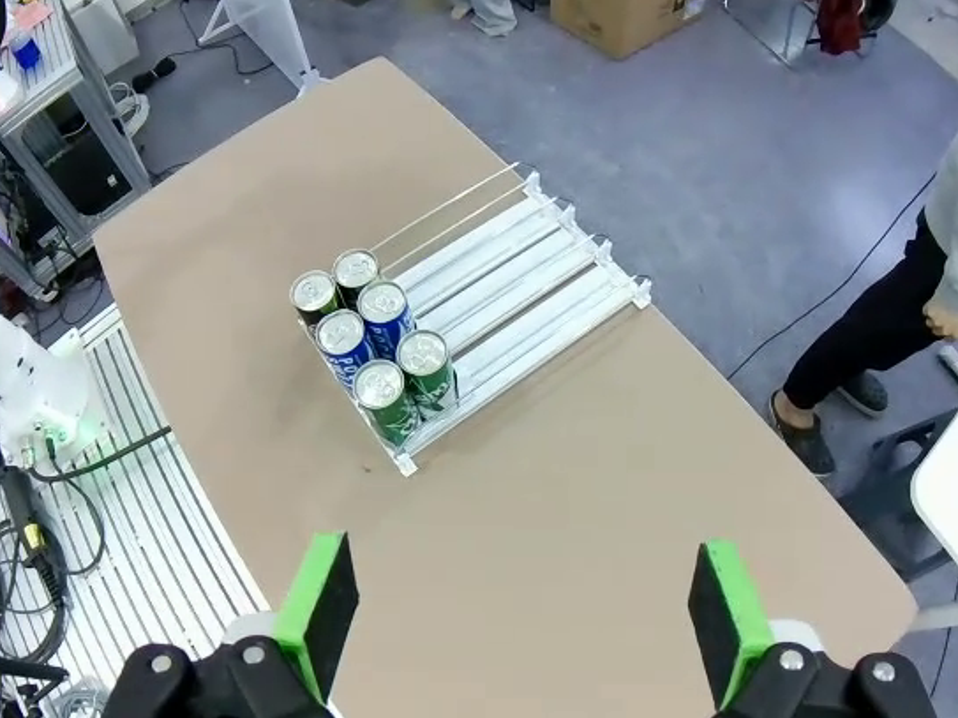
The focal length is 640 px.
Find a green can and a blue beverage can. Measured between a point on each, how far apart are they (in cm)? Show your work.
Green can: pixel (381, 396), depth ≈ 60.6 cm
Blue beverage can: pixel (381, 306), depth ≈ 64.4 cm
Gap in the image plane ≈ 9.2 cm
Depth gap = 64.4 − 60.6 = 3.8 cm
Distance = √(gap in the image plane² + depth gap²) = √(9.2² + 3.8²) = 10.0 cm
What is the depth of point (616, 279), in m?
0.81
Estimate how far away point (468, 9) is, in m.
2.33
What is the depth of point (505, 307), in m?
0.80
